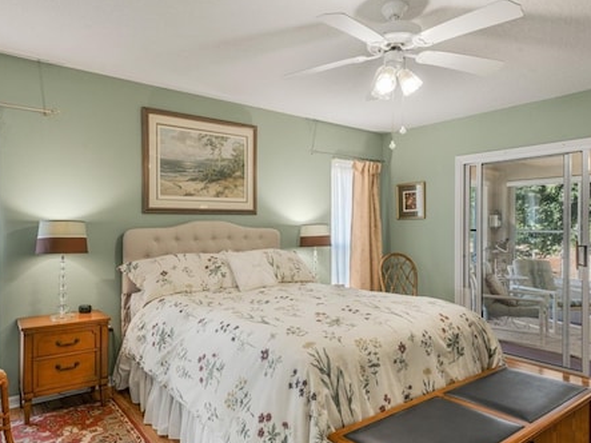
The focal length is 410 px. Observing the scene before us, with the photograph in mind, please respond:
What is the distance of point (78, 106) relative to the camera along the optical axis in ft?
10.4

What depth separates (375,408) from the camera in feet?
6.32

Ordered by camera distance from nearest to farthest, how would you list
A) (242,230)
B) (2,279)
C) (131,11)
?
(131,11) → (2,279) → (242,230)

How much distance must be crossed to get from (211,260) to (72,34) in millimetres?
1905

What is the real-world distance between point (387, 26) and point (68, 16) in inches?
72.2

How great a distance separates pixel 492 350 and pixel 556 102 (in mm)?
2716

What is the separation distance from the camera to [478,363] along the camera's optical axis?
2565 millimetres

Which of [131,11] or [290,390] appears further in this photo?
[131,11]

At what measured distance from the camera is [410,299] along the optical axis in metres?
2.97

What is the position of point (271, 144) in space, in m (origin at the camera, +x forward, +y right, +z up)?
(4.44, -0.27, 0.82)

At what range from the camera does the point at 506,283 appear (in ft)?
15.2

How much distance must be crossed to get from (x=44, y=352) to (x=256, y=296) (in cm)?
146

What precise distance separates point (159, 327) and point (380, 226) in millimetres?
3398

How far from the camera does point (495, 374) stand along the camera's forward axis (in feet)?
7.95

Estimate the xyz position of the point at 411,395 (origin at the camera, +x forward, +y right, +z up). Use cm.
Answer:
(211, 57, -87)

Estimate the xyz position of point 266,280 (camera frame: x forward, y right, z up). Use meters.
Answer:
(3.50, -0.26, -0.51)

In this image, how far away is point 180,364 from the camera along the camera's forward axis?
7.61 feet

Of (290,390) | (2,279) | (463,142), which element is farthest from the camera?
(463,142)

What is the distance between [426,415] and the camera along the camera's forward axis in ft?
6.05

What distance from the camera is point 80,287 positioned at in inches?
123

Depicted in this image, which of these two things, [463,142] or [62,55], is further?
[463,142]

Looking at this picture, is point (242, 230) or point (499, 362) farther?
point (242, 230)

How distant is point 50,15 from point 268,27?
129cm
